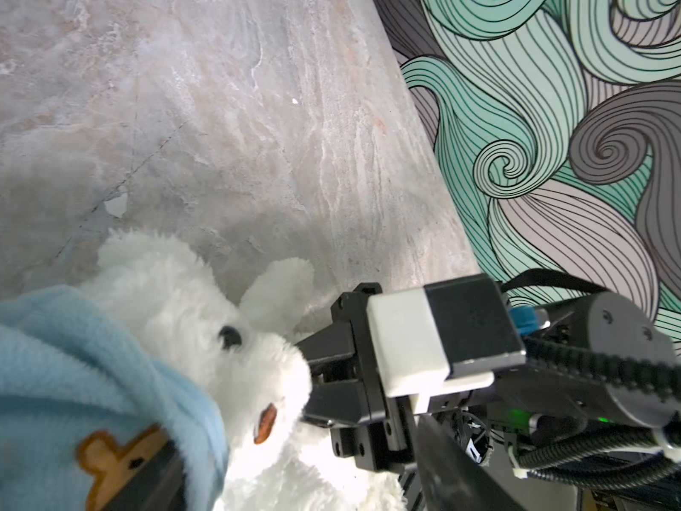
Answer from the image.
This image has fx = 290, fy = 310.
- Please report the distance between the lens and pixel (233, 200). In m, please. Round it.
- 0.28 metres
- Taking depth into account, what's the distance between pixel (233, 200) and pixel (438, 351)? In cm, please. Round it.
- 25 centimetres
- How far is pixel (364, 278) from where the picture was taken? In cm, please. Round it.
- 39 centimetres
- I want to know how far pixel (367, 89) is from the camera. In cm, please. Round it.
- 49 centimetres
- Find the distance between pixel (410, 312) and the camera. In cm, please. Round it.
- 10 centimetres
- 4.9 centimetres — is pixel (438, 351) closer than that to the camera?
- No
